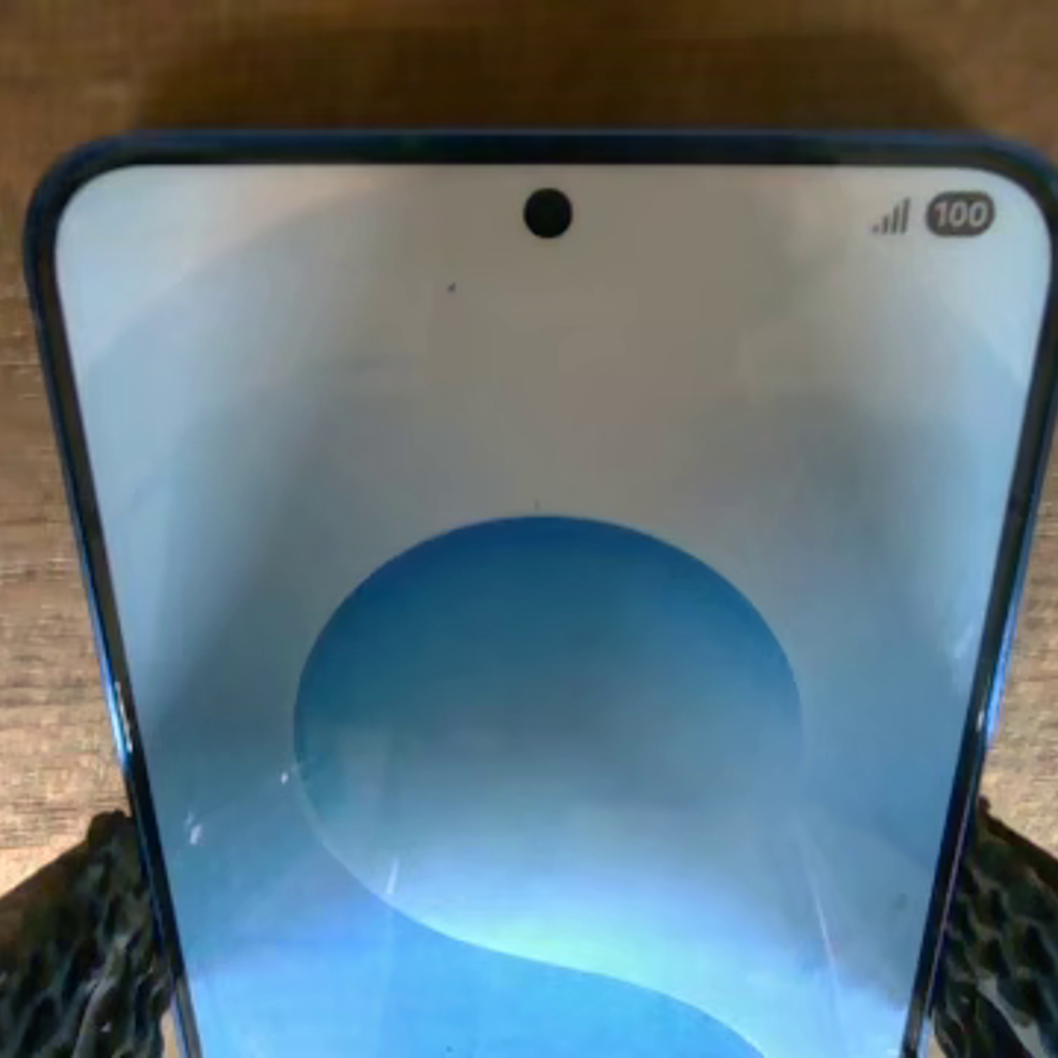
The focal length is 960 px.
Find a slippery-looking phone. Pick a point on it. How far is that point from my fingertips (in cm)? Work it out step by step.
Where the fingertips would meet: at (553, 869), depth ≈ 9.5 cm
Slippery-looking phone: at (553, 430), depth ≈ 6.9 cm
Forward = object depth - fingertip depth = 6.9 - 9.5 = -2.6 cm
Right of the fingertips ≈ 0.0 cm
Down from the fingertips ≈ -4.1 cm
Straight-line distance = sqrt(forward^2 + right^2 + down^2) = sqrt((-2.6)^2 + 0.0^2 + (-4.1)^2) = 4.9 cm
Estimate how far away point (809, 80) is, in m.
0.074
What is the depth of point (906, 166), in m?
0.062
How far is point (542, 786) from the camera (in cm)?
8.1
